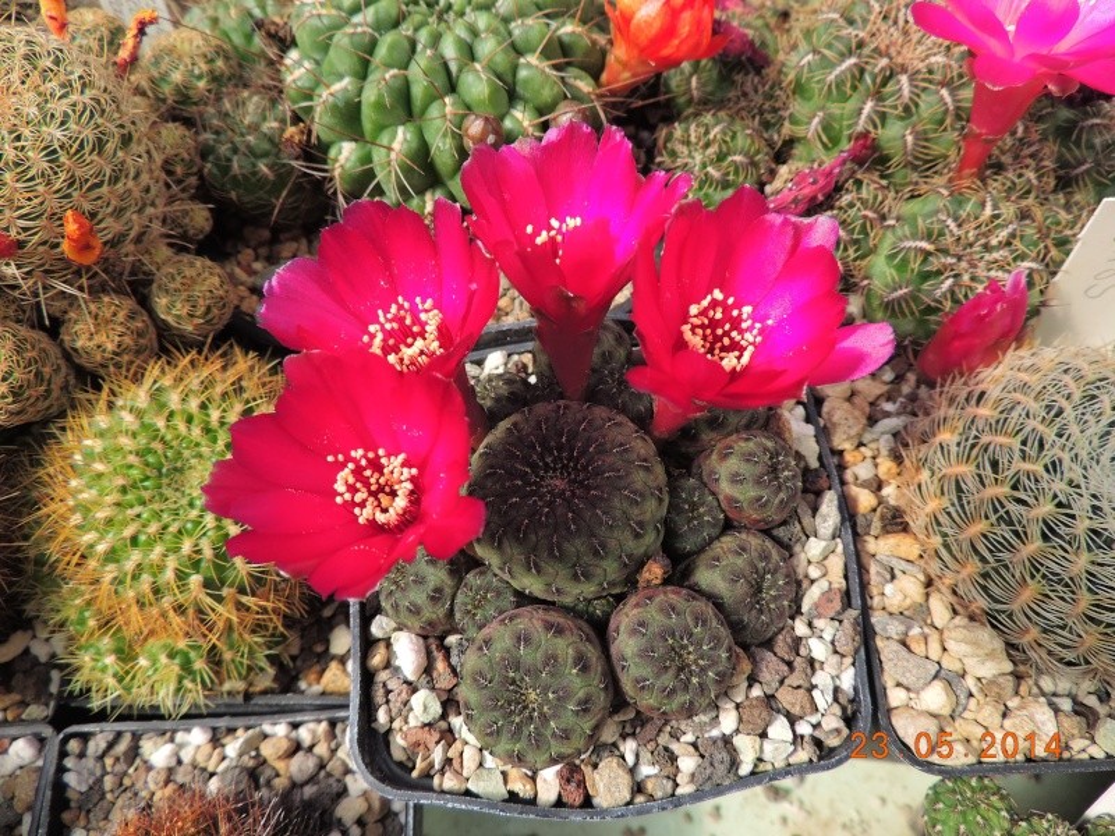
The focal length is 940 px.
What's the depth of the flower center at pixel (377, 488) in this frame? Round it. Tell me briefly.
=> I'd say 0.11 m.
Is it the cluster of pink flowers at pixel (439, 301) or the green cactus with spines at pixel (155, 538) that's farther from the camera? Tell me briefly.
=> The more distant is the green cactus with spines.
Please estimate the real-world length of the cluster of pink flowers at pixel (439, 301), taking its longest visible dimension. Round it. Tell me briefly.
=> Looks like 0.08 m.
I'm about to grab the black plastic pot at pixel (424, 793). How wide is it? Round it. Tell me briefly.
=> Something like 0.07 m.
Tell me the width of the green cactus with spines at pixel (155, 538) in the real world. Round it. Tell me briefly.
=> That'd be about 0.04 m.
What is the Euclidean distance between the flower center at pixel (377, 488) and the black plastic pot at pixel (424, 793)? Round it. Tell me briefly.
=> About 0.05 m, straight-line.
